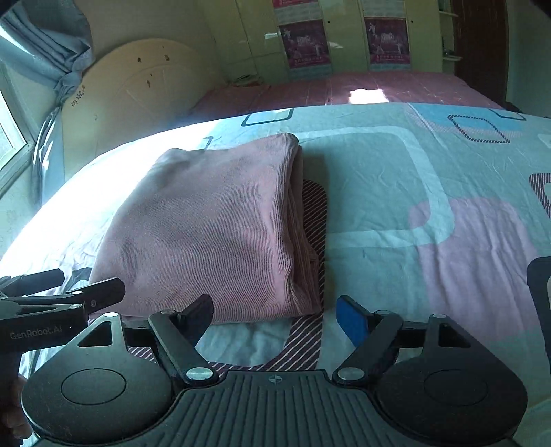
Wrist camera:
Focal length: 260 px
Comparing how far point <437, 253> and point <89, 253> are from the camera, the farther is point <89, 253>.
The depth of point <356, 336> is 10.3 centimeters.
Of point <207, 38> and point <196, 270>, the one nearer the lens is point <196, 270>.
In this image, the depth of point <213, 43> is roughly 183.0 centimeters.
Point <322, 44> has a depth from the camera of 178.1 centimeters.
